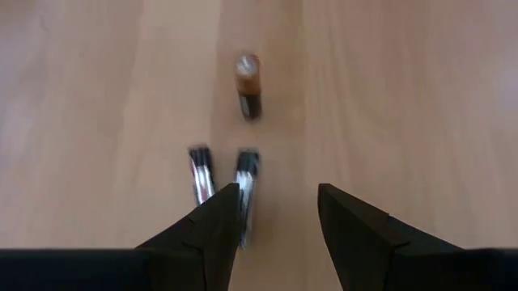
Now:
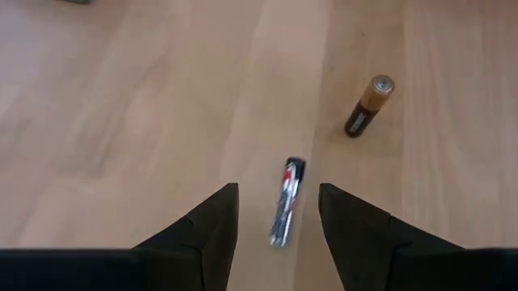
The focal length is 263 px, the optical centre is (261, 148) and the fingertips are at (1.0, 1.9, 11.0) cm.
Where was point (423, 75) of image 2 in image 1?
[322, 43]
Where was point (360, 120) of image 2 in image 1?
[246, 104]
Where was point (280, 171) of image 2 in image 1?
[186, 163]
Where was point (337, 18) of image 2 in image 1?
out of view
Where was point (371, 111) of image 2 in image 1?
[252, 94]
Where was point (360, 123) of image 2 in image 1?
[247, 106]
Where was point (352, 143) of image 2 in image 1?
[252, 123]
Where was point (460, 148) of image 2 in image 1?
[361, 113]
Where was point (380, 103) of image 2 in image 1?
[252, 84]
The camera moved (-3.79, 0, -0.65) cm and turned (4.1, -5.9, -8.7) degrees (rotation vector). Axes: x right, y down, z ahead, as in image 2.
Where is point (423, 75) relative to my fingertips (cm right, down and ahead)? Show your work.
Same point in image 1: (322, 43)
Lens distortion: small
Without the rotation = (322, 43) rotated by (-4.1, 5.9, 8.7) degrees = (363, 74)
Parallax in x = 363 - 423 = -60 px
Pixels from centre = 363 - 261 = 102 px
Depth = (focal length * move right - pixels from centre * move ahead) / parallax = (263 * (-3.79) - 102 * (-0.65)) / (-60) = (-996.77 - (-66.3)) / (-60) = -930.47 / (-60) = 15.5 cm
Right of the camera: about 9.7 cm
Down from the camera: about -4.4 cm
From the fingertips = (right, down, depth) - fingertips = (9.7, -4.4, 15.5) - (1.0, 1.9, 11.0) = (8.7, -6.3, 4.5) cm
Between the fingers? no
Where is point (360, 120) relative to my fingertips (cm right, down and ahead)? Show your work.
Same point in image 1: (246, 104)
Lens distortion: small
Without the rotation = (246, 104) rotated by (-4.1, 5.9, 8.7) degrees = (278, 123)
Parallax in x = 278 - 360 = -82 px
Pixels from centre = 278 - 261 = 17 px
Depth = (focal length * move right - pixels from centre * move ahead) / parallax = (263 * (-3.79) - 17 * (-0.65)) / (-82) = (-996.77 - (-11.05)) / (-82) = -985.72 / (-82) = 12.0 cm
Right of the camera = (x - centre x) * depth / focal length = (360 - 261) * 12.0 / 263 = 4.5 cm
Down from the camera = (y - centre y) * depth / focal length = (120 - 148) * 12.0 / 263 = -1.3 cm
From the fingertips = (right, down, depth) - fingertips = (4.5, -1.3, 12.0) - (1.0, 1.9, 11.0) = (3.5, -3.2, 1.0) cm
Between the fingers? no
